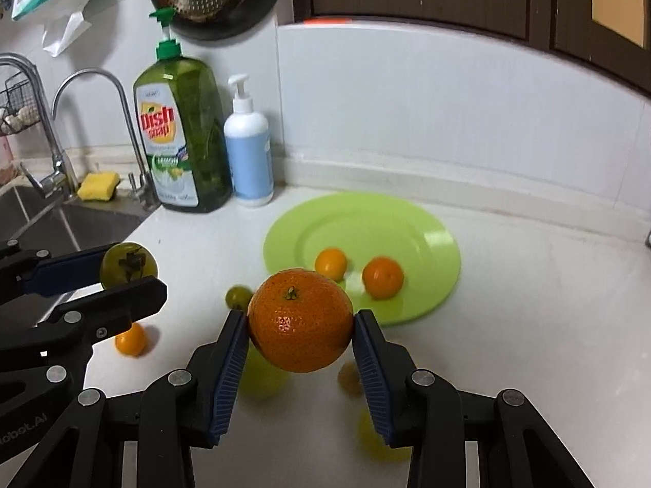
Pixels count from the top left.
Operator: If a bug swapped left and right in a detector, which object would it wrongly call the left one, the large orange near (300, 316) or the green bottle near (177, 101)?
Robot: the large orange
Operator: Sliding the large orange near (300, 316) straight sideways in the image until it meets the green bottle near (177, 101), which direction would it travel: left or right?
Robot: left
